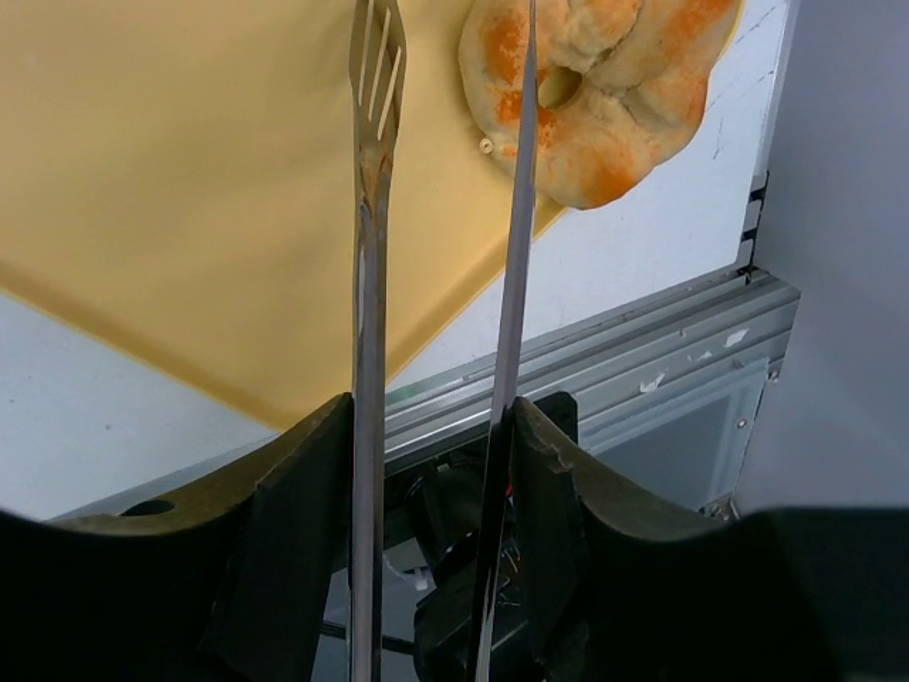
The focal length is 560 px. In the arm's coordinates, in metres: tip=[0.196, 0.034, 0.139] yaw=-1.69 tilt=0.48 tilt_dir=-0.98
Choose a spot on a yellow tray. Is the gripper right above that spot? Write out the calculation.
Yellow tray: pixel (185, 185)
Going straight down, the gripper lands at: (336, 240)
Offset right in the picture: about -0.056 m
Offset up in the picture: about 0.032 m
Picture right, in the arm's axes = (cos(yaw), sin(yaw)) = (cos(-1.69), sin(-1.69)) = (-0.119, -0.993)
Picture up, in the arm's axes = (-sin(yaw), cos(yaw)) = (0.993, -0.119)
Move = offset right * picture right + offset up * picture up = -0.056 * (-0.119, -0.993) + 0.032 * (0.993, -0.119) = (0.038, 0.052) m
Goal = tip + move = (0.196, 0.034) + (0.038, 0.052) = (0.234, 0.086) m
Distance to move = sqrt(0.038^2 + 0.052^2) = 0.064 m
Lined up (within 0.02 m)? 0.064 >= 0.02, so no
